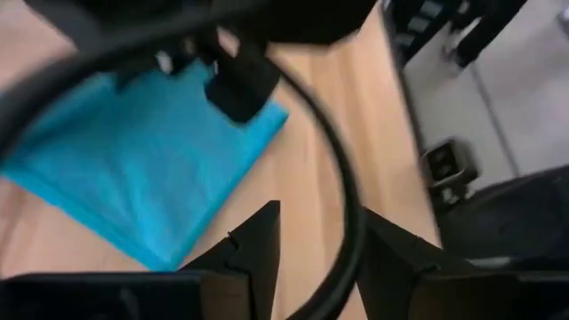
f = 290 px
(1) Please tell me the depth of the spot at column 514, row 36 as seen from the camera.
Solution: 79.9 inches, roughly.
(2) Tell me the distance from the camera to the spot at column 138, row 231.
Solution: Roughly 8.3 inches from the viewpoint.
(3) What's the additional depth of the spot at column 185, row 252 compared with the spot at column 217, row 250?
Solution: Estimated 5.8 inches.
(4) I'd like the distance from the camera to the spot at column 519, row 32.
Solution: Roughly 80.8 inches.
